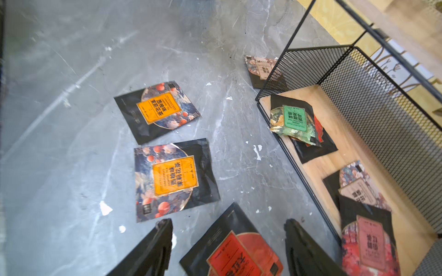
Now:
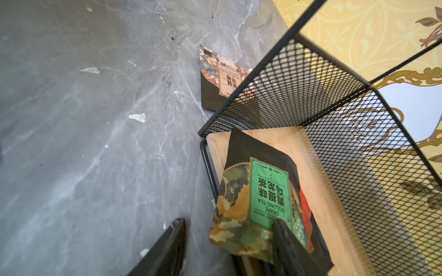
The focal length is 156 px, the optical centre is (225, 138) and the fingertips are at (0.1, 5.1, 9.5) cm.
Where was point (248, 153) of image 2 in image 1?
[281, 103]
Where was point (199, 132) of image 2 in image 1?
[255, 99]
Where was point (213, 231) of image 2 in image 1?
[270, 128]
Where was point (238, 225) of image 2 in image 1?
[280, 127]
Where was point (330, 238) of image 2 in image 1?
[339, 140]
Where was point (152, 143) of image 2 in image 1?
[237, 107]
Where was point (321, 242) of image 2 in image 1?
[329, 139]
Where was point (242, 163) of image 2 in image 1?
[278, 107]
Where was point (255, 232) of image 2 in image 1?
[288, 130]
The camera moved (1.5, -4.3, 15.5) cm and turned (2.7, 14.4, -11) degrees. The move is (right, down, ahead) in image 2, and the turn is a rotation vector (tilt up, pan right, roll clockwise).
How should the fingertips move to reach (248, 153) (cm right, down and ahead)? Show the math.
Same point in image 1: (281, 103)
Lens distortion: small, but non-square pixels can throw off triangulation
Depth ≈ 12.3 cm
Right of the camera = (x − centre x) × depth ÷ focal length = (248 − 225) × 12.3 ÷ 156 = 1.8 cm
Down from the camera = (y − centre y) × depth ÷ focal length = (153 − 138) × 12.3 ÷ 156 = 1.2 cm
From the fingertips = (right, down, depth) − fingertips = (1.8, 1.2, 12.3) − (0.1, 5.1, 9.5) = (1.7, -3.9, 2.8) cm
Would closing now pinch that exact spot? no
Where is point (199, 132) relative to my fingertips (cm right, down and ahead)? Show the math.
Same point in image 1: (255, 99)
Lens distortion: small
Without the rotation = (255, 99) rotated by (-2.7, -14.4, 11) degrees = (222, 110)
Disparity in x = 222 − 199 = 23 px
Pixels from centre = 222 − 225 = -3 px
Depth = (focal length × move right − pixels from centre × move ahead) ÷ disparity = (156 × 1.5 − (-3) × 15.5) ÷ 23 = (234 − (-46.5)) ÷ 23 = 280.5 ÷ 23 = 12.2 cm
Right of the camera = (x − centre x) × depth ÷ focal length = (199 − 225) × 12.2 ÷ 156 = -2.0 cm
Down from the camera = (y − centre y) × depth ÷ focal length = (132 − 138) × 12.2 ÷ 156 = -0.5 cm
From the fingertips = (right, down, depth) − fingertips = (-2.0, -0.5, 12.2) − (0.1, 5.1, 9.5) = (-2.1, -5.6, 2.7) cm
Would closing now pinch that exact spot? no
